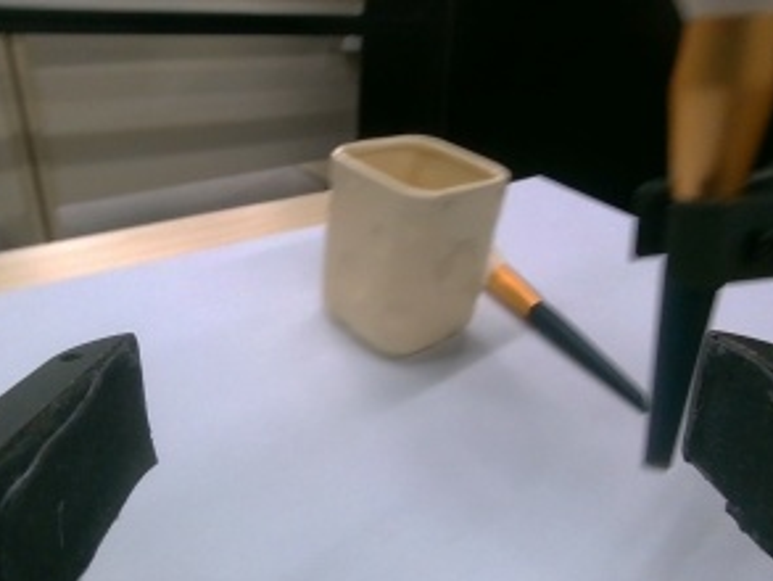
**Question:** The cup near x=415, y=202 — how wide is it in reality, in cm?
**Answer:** roughly 9.4 cm

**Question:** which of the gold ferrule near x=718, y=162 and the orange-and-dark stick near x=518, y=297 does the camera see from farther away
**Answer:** The orange-and-dark stick is further away.

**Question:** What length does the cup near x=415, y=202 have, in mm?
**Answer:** around 137 mm

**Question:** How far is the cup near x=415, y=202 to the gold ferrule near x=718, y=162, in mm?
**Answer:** Roughly 152 mm in a straight line.

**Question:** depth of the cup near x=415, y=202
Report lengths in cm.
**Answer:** Its depth is about 28.9 cm.

